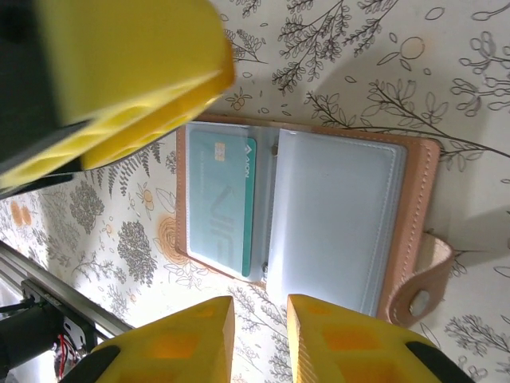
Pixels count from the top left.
To bring the small shiny metal stud at (420, 301) to the teal credit card at (220, 159), is the motion to the right or to the left in the image? left
Based on this photo, does the salmon-brown folding card holder at (312, 211) appear left of the end effector? Return a boolean. false
The small shiny metal stud at (420, 301) stays where it is. Does the salmon-brown folding card holder at (312, 211) need to move up or down in the image to get there? down
Assuming the teal credit card at (220, 159) stays put, should the small shiny metal stud at (420, 301) be carried down or up in the picture to reach it? up
